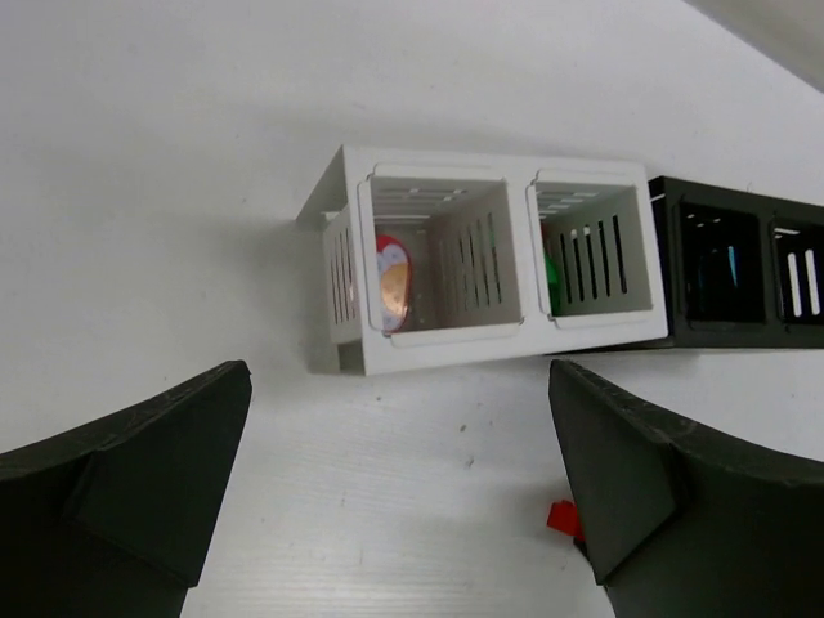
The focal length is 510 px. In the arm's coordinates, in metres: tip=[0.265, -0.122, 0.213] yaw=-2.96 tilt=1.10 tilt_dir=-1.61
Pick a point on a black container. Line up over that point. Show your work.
Black container: at (742, 254)
Where the gripper would land: (287, 389)
Gap right in the picture ≈ 0.288 m
Gap up in the picture ≈ 0.088 m
Picture right, in the arm's axes = (cos(yaw), sin(yaw)) = (cos(-2.96), sin(-2.96)) = (-0.984, -0.181)
Picture up, in the arm's axes = (-sin(yaw), cos(yaw)) = (0.181, -0.984)
Move = gap right · picture right + gap up · picture up = 0.288 · (-0.984, -0.181) + 0.088 · (0.181, -0.984) = (-0.267, -0.139) m
Goal = tip + move = (0.265, -0.122) + (-0.267, -0.139) = (-0.002, -0.261) m
Length of the move = √((-0.267)² + (-0.139)²) = 0.301 m
Already lined up (within 0.02 m)? 0.301 ≥ 0.02, so no
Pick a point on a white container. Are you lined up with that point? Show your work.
White container: at (468, 213)
Where the gripper would land: (287, 389)
Gap right in the picture ≈ 0.088 m
Gap up in the picture ≈ 0.101 m
Picture right, in the arm's axes = (cos(yaw), sin(yaw)) = (cos(-2.96), sin(-2.96)) = (-0.984, -0.181)
Picture up, in the arm's axes = (-sin(yaw), cos(yaw)) = (0.181, -0.984)
Move = gap right · picture right + gap up · picture up = 0.088 · (-0.984, -0.181) + 0.101 · (0.181, -0.984) = (-0.068, -0.115) m
Goal = tip + move = (0.265, -0.122) + (-0.068, -0.115) = (0.197, -0.237) m
Length of the move = √((-0.068)² + (-0.115)²) = 0.134 m
Lined up (within 0.02 m)? 0.134 ≥ 0.02, so no
